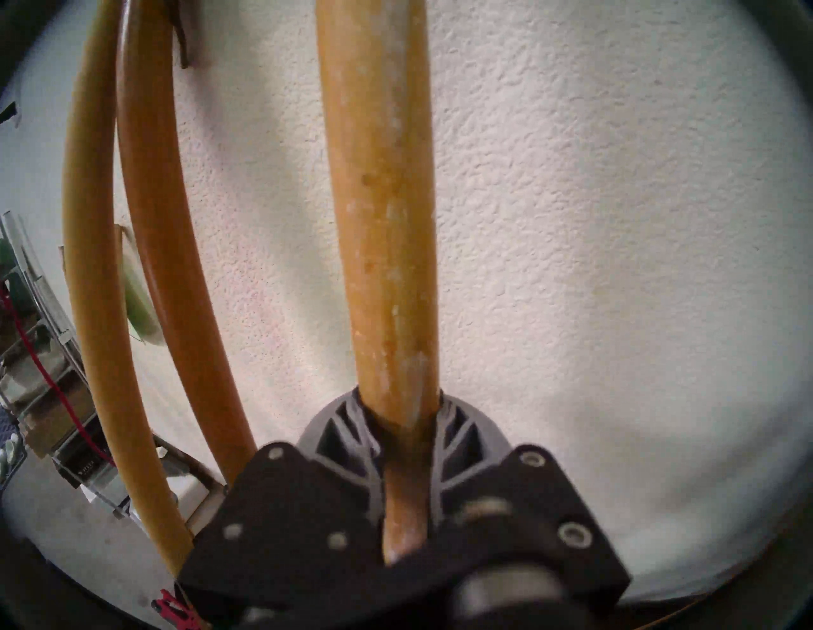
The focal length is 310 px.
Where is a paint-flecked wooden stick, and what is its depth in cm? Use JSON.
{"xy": [373, 47], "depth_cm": 6.3}
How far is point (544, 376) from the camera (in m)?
0.20
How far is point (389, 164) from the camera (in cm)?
7.4
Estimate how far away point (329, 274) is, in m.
0.21
